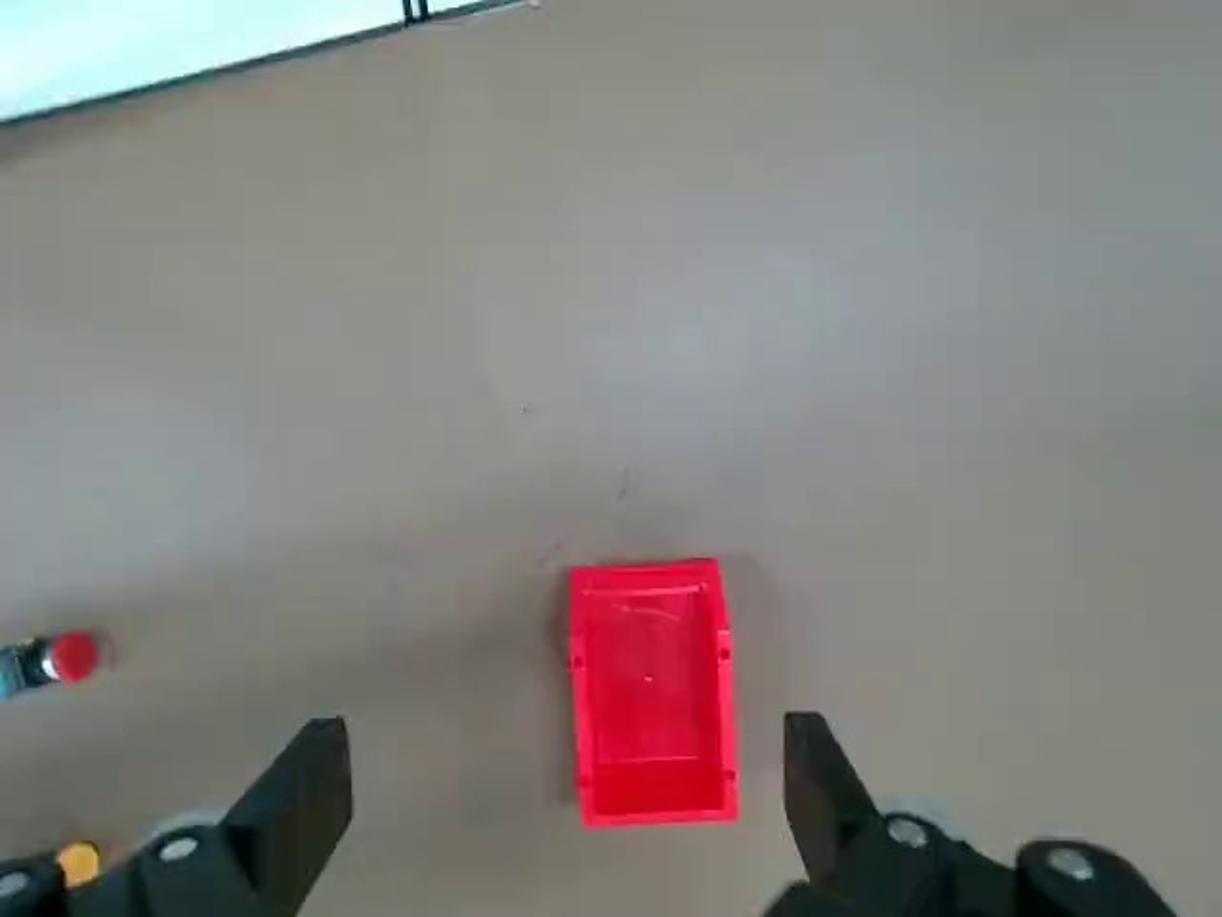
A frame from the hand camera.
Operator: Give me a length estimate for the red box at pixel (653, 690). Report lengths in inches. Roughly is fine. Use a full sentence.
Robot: The estimate for the length of the red box at pixel (653, 690) is 7 in.
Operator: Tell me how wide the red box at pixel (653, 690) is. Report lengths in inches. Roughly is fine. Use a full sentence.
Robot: The breadth of the red box at pixel (653, 690) is about 4 in.
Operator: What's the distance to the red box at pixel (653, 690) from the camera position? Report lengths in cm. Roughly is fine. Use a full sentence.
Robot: The red box at pixel (653, 690) appears at a camera distance of 57 cm.
